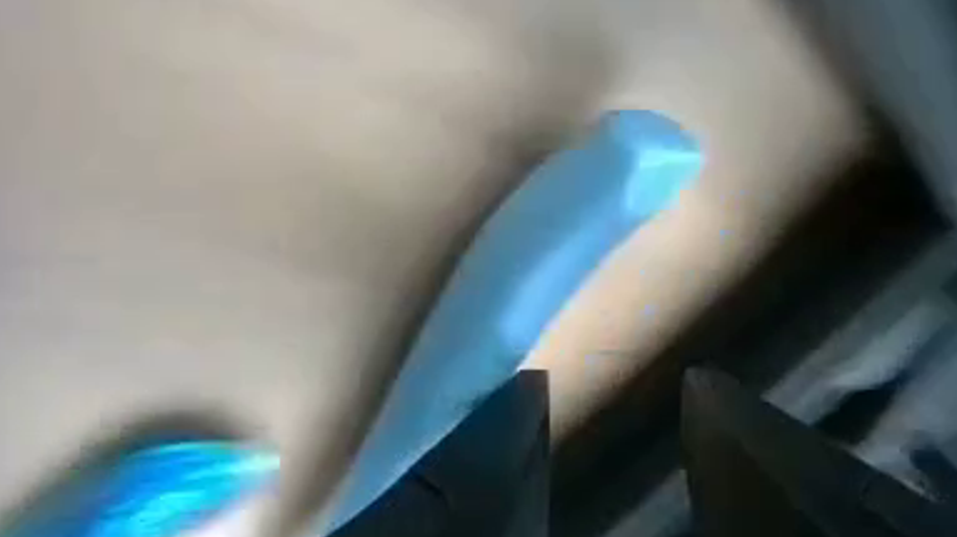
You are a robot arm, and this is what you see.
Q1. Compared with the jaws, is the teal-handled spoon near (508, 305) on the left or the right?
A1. left

